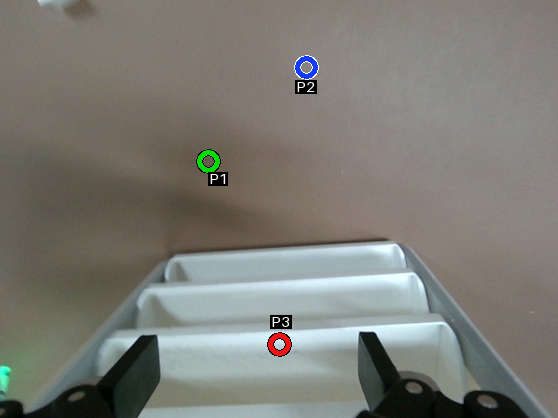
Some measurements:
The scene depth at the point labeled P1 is 36.0 cm.
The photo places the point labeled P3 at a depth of 24.3 cm.
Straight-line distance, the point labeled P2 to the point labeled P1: 13.7 cm.
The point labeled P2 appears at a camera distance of 32.6 cm.
